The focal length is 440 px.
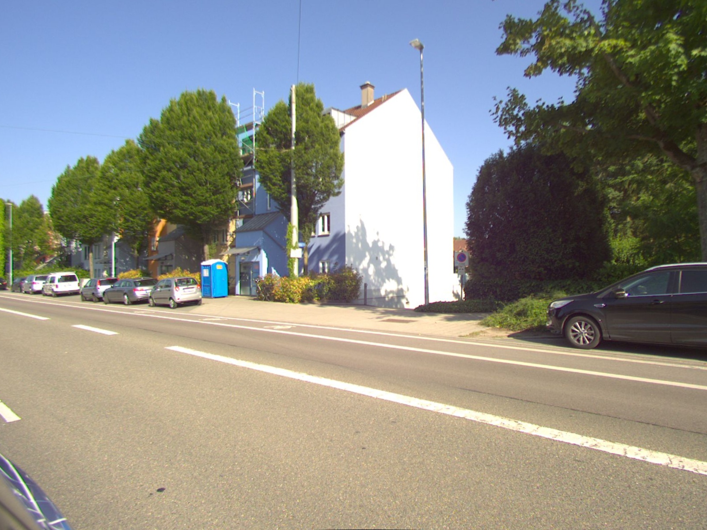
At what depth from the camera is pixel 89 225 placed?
4322 centimetres

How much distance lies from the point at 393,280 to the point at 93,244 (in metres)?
33.3

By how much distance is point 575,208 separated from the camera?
595 inches

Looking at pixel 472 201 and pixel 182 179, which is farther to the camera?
pixel 182 179

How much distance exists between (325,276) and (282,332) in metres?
10.9

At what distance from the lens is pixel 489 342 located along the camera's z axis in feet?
33.2

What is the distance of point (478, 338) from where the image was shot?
10581 millimetres

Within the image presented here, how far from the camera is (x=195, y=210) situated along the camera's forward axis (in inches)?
1102

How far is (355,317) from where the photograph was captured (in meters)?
16.1

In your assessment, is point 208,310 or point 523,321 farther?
point 208,310

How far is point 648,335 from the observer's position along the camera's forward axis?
7.97 meters

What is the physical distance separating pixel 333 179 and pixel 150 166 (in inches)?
503

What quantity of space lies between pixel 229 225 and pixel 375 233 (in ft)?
40.4

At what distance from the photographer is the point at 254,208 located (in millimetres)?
28879

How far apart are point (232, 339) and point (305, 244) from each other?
1388 centimetres

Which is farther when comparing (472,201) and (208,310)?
(208,310)

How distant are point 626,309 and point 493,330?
151 inches

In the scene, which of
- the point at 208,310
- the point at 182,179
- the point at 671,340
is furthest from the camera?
the point at 182,179

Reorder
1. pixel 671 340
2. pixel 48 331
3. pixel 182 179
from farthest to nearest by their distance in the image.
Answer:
pixel 182 179 → pixel 48 331 → pixel 671 340

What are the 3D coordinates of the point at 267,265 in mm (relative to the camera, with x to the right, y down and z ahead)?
(-4992, 18, 26150)

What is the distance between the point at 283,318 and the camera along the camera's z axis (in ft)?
54.6

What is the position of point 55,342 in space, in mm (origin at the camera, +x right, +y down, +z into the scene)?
(-6483, 1655, 9904)

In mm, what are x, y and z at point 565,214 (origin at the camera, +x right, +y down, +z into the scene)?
(7532, -1723, 15349)
